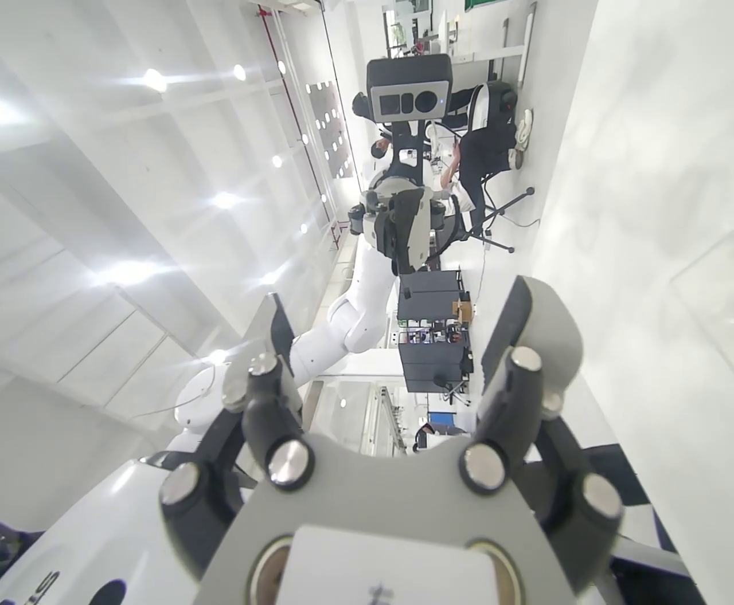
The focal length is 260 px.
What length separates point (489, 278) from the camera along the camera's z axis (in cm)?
348.2

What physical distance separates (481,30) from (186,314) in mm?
5558

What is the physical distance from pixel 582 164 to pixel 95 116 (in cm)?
481.2

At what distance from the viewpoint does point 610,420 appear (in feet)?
0.826

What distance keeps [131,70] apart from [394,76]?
16.923ft

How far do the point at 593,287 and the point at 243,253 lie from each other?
501.3cm

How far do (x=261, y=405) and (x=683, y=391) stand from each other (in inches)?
10.57

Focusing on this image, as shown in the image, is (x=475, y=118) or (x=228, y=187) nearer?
(x=475, y=118)

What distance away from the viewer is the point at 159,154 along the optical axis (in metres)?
3.453

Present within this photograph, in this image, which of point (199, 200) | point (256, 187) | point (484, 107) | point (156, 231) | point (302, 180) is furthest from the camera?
point (302, 180)

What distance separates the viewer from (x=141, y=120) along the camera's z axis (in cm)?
330.2

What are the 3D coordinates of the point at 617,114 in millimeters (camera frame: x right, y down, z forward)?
(211, -156, 237)

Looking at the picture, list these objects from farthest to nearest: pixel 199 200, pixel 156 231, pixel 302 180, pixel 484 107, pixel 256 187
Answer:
1. pixel 302 180
2. pixel 256 187
3. pixel 199 200
4. pixel 156 231
5. pixel 484 107

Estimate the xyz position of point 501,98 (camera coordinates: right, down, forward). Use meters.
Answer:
(1.035, -1.702, 2.352)

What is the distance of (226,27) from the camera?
4.421 meters

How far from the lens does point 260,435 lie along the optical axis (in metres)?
0.063

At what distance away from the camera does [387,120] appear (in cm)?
21.1

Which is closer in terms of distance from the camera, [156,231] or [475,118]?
[475,118]

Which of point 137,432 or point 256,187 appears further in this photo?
point 256,187

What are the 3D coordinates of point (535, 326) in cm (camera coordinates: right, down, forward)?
(4.7, 1.4, 8.2)

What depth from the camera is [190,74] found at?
3851 millimetres

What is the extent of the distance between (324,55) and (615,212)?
7.320 metres

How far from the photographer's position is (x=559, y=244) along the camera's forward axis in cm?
34.1
